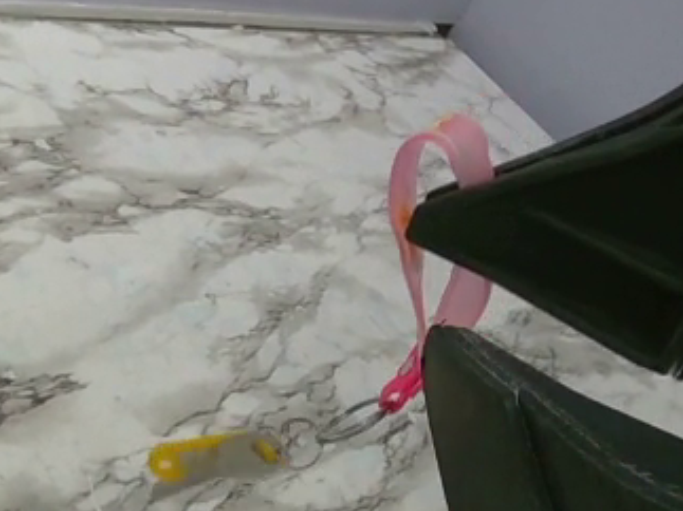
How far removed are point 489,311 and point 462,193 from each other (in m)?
0.35

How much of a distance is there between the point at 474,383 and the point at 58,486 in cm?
28.1

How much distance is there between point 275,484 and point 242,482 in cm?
1.8

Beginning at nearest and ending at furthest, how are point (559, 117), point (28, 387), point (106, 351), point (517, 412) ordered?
1. point (517, 412)
2. point (28, 387)
3. point (106, 351)
4. point (559, 117)

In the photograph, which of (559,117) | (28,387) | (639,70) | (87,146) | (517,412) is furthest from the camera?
(559,117)

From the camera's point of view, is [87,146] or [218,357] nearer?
[218,357]

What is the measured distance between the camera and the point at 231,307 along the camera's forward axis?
48.0cm

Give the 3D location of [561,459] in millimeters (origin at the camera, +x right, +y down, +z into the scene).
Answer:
(24, 23, 96)

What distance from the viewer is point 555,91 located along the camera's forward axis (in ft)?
2.89

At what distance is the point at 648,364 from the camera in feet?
0.76

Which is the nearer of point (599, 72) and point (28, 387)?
point (28, 387)

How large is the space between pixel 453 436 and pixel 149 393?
0.983 feet

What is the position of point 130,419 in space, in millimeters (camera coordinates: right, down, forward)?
(-103, 80, 394)

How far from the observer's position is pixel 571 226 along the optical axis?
0.24 m

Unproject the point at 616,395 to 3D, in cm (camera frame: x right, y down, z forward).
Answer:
(18.0, 9.3, 58.0)

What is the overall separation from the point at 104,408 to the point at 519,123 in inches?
22.01

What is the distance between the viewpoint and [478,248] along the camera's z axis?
0.822 ft

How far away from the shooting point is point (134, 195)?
511mm

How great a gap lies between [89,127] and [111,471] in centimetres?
25.9

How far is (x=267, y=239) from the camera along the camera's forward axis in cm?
53.8

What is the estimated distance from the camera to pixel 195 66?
654 mm

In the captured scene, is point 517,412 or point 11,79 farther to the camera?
point 11,79

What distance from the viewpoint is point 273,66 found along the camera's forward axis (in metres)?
0.71
